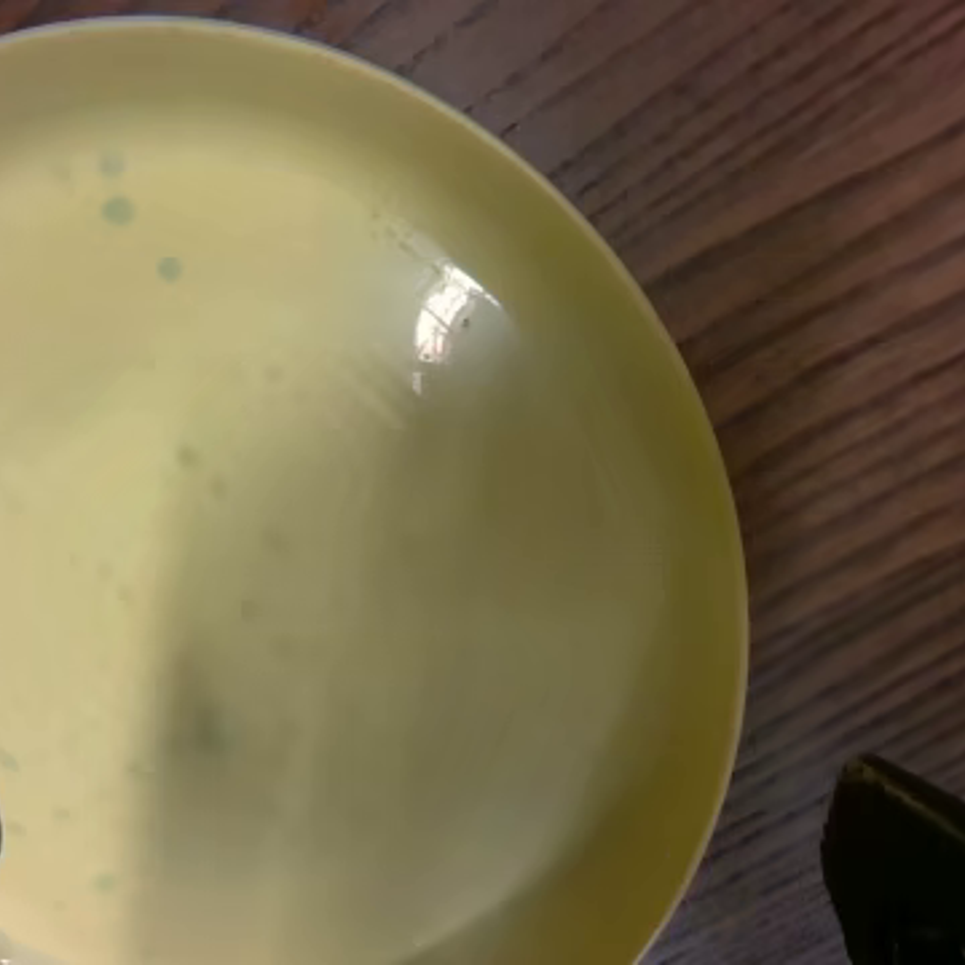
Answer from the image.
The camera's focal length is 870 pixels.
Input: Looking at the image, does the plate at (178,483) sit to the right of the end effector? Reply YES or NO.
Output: NO
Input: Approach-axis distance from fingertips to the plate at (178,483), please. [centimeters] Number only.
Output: 7.3
